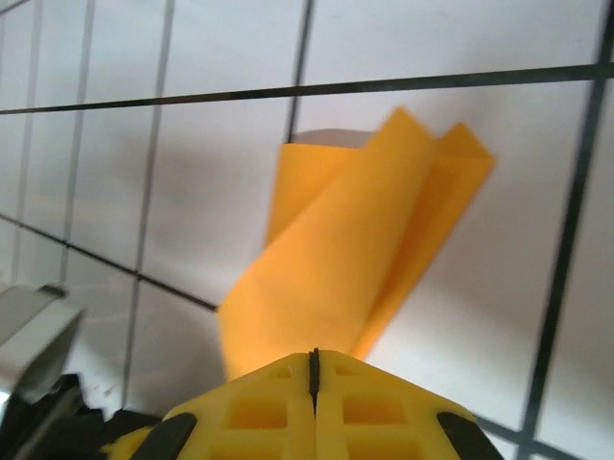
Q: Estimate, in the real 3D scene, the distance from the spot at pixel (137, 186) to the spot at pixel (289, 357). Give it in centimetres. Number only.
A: 17.5
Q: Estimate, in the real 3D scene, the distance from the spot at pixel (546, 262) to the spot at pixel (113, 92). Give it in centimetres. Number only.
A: 25.5
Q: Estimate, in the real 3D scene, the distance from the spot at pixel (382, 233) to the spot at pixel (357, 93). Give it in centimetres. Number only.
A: 5.3
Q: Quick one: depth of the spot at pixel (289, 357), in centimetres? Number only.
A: 8.6
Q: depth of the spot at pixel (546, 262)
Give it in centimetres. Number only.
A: 10.1
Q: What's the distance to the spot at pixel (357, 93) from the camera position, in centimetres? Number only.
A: 13.7
